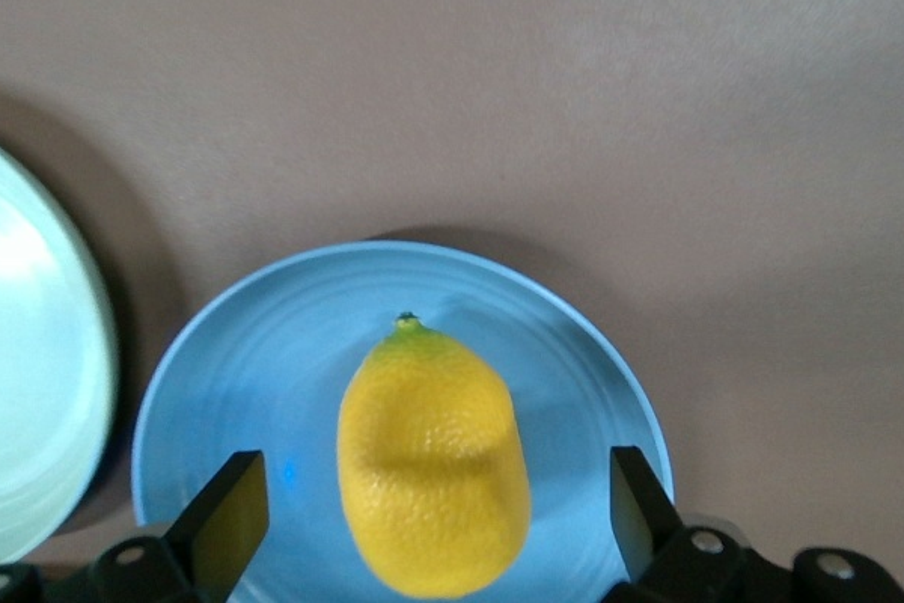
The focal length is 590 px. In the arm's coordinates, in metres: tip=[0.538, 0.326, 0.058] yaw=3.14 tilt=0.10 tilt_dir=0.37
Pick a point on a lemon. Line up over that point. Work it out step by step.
Lemon: at (434, 463)
Where the gripper would land: (440, 453)
Error right in the image ≈ -0.002 m
Error up in the image ≈ -0.003 m
Image right, in the arm's axes = (cos(yaw), sin(yaw)) = (cos(3.14), sin(3.14)) = (-1.000, 0.002)
Image up, in the arm's axes = (-sin(yaw), cos(yaw)) = (-0.002, -1.000)
Move = error right · image right + error up · image up = -0.002 · (-1.000, 0.002) + (-0.003) · (-0.002, -1.000) = (0.002, 0.003) m
New position = tip + move = (0.538, 0.326) + (0.002, 0.003) = (0.540, 0.329) m
Distance to move = √(0.002² + 0.003²) = 0.004 m
Lined up before moving (within 0.02 m)? 0.004 < 0.02, so yes
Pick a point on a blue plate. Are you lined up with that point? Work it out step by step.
Blue plate: at (234, 377)
Where the gripper would land: (440, 453)
Error right in the image ≈ -0.083 m
Error up in the image ≈ 0.003 m
Image right, in the arm's axes = (cos(yaw), sin(yaw)) = (cos(3.14), sin(3.14)) = (-1.000, 0.002)
Image up, in the arm's axes = (-sin(yaw), cos(yaw)) = (-0.002, -1.000)
Move = error right · image right + error up · image up = -0.083 · (-1.000, 0.002) + 0.003 · (-0.002, -1.000) = (0.083, -0.003) m
New position = tip + move = (0.538, 0.326) + (0.083, -0.003) = (0.621, 0.323) m
Distance to move = √(0.083² + (-0.003)²) = 0.083 m
Lined up (within 0.02 m)? 0.083 ≥ 0.02, so no
